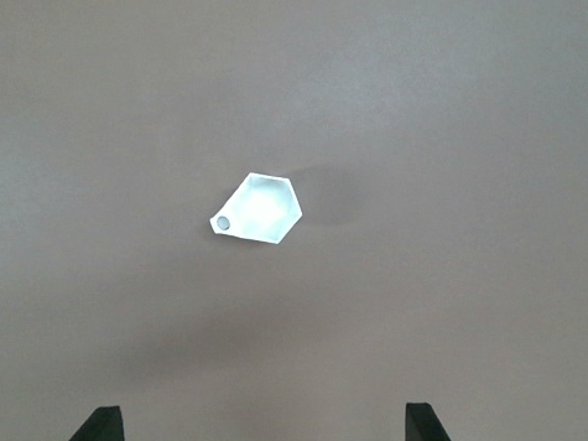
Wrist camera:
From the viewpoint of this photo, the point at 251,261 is 67.3cm away.
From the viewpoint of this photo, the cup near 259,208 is 64.7cm away.
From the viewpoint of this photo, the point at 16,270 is 68.4cm away.
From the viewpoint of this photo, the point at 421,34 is 62.6cm away.
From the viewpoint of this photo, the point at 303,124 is 64.8cm away.
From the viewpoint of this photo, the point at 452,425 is 69.6cm away.
